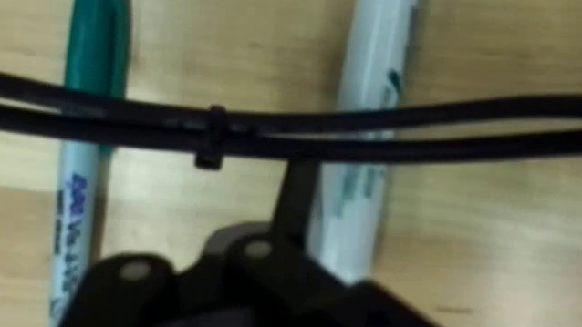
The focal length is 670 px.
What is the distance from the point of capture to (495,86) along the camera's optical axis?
18.9cm

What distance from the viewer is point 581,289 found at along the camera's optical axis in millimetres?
195

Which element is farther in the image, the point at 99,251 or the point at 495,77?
the point at 99,251

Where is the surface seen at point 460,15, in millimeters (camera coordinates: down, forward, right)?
(-43, 188, 49)

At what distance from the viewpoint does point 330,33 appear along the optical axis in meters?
0.194

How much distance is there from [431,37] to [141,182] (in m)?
0.096

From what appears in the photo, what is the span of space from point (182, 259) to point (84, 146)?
0.143 feet

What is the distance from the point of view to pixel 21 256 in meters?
0.217

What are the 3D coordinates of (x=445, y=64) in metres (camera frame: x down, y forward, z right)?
(-0.029, 0.190, 0.045)

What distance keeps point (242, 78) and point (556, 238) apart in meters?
0.105

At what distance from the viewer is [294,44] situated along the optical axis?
0.644 feet

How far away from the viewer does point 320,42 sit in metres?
0.195

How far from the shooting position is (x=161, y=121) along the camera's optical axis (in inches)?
5.78

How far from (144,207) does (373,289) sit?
0.125 metres

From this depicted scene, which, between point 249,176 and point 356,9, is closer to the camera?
point 356,9

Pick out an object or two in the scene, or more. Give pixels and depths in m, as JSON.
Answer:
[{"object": "slimmer green-capped pen", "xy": [92, 29], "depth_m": 0.192}, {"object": "marker", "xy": [382, 25], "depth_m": 0.179}]

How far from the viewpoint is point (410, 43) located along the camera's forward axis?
19.0 cm
